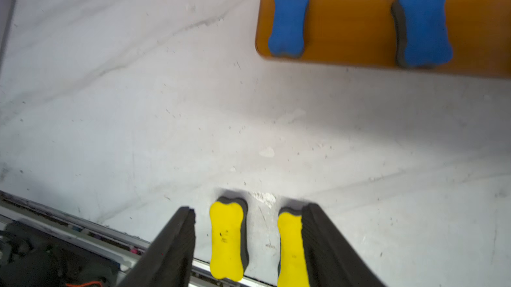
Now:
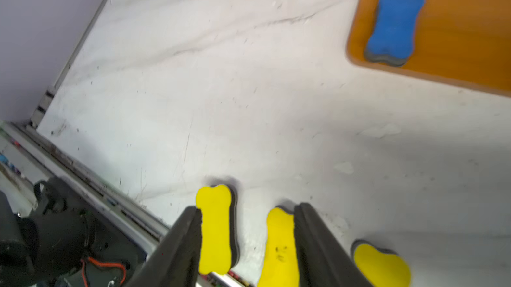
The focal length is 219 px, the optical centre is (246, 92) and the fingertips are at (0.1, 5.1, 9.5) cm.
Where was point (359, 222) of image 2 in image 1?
[282, 193]
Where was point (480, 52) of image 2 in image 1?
[357, 34]
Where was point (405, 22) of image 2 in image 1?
[295, 18]
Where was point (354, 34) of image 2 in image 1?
[259, 32]
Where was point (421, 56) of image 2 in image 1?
[314, 44]
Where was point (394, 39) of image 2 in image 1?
[288, 37]
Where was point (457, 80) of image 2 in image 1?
[342, 63]
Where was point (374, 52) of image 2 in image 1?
[274, 50]
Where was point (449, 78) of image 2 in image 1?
[336, 62]
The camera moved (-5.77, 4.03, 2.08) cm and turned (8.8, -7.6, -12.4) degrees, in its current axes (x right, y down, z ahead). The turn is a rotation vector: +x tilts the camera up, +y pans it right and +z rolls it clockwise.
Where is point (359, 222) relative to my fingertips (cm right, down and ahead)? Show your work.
In image 1: (282, 193)
Lens distortion: small
Corrected for the turn = (282, 193) rotated by (-8.8, 7.6, 12.4) degrees = (288, 250)
Disparity in x = 288 - 359 = -71 px
Pixels from centre = 288 - 246 = 42 px
Depth = (focal length · move right - pixels from centre · move ahead) / disparity = (219 · (-5.77) - 42 · 2.08) / (-71) = (-1263.63 - 87.36) / (-71) = -1350.99 / (-71) = 19.0 cm
Right of the camera ≈ 9.8 cm
Down from the camera ≈ 10.5 cm
Offset = (right, down, depth) - fingertips = (9.8, 10.5, 19.0) - (0.1, 5.1, 9.5) = (9.7, 5.4, 9.5) cm
Is that point where the fingertips would close? no
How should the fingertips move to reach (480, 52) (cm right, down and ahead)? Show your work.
In image 1: (357, 34)
Lens distortion: small
Corrected for the turn = (357, 34) rotated by (-8.8, 7.6, 12.4) degrees = (400, 95)
Disparity in x = 400 - 480 = -80 px
Pixels from centre = 400 - 246 = 154 px
Depth = (focal length · move right - pixels from centre · move ahead) / disparity = (219 · (-5.77) - 154 · 2.08) / (-80) = (-1263.63 - 320.32) / (-80) = -1583.95 / (-80) = 19.8 cm
Right of the camera ≈ 21.2 cm
Down from the camera ≈ -3.4 cm
Offset = (right, down, depth) - fingertips = (21.2, -3.4, 19.8) - (0.1, 5.1, 9.5) = (21.1, -8.5, 10.3) cm
Is that point where the fingertips would close? no
